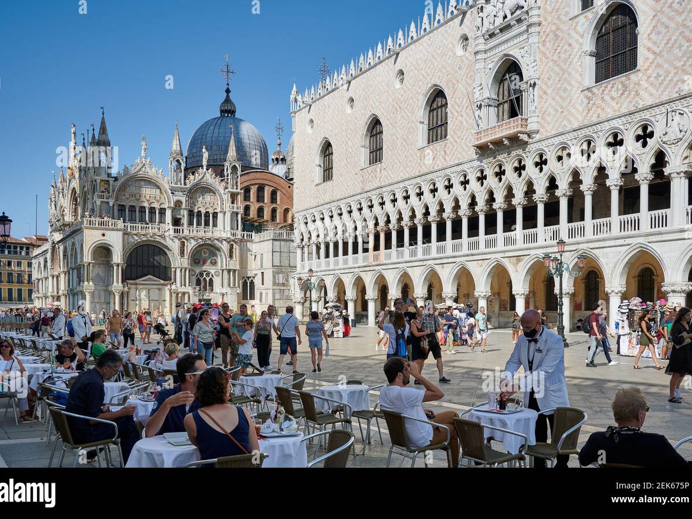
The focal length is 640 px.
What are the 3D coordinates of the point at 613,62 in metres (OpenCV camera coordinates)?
(9.55, -7.02, 22.87)

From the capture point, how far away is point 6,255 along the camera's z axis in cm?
7943

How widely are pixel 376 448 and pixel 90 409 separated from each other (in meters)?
2.99

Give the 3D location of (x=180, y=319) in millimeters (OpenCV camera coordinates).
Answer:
(-5464, 1986, 21069)

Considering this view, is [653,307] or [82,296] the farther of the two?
[82,296]

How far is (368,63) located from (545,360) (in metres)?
33.0

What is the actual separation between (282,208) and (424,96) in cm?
3261

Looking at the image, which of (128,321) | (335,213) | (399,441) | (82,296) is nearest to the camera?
(399,441)

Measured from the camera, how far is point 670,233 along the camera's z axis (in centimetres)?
2069

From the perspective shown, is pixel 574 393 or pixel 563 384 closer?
pixel 563 384

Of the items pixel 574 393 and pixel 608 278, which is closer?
pixel 574 393

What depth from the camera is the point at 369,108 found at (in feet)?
119

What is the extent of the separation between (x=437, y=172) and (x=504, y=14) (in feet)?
24.8

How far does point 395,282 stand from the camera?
111ft

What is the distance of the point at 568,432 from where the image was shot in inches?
194

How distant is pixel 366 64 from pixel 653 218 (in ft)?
66.3

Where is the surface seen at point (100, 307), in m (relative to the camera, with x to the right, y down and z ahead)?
(-18.16, 3.56, 47.29)

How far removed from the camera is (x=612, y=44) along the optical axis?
22.9 metres

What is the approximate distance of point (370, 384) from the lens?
38.0ft

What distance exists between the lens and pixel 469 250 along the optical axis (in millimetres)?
29026

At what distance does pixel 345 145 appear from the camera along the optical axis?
125 feet

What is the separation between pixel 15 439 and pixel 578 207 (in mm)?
24604

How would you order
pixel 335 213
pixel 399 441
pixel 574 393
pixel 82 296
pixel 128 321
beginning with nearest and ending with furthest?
pixel 399 441, pixel 574 393, pixel 128 321, pixel 335 213, pixel 82 296
